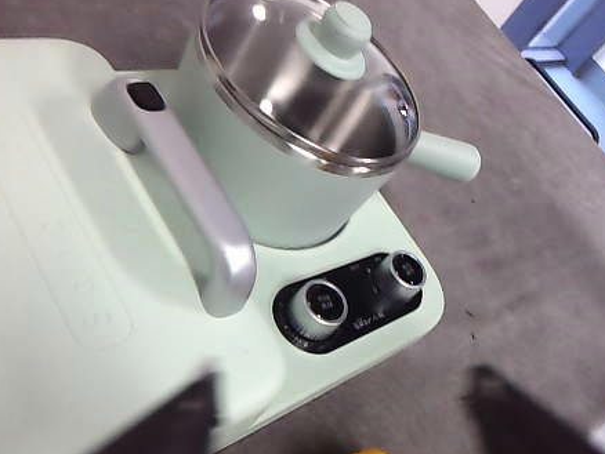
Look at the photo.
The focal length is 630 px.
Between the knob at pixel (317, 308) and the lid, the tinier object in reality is the knob.
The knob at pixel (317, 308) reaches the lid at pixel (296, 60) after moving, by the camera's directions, 0.012 m left, 0.148 m up and 0.002 m back.
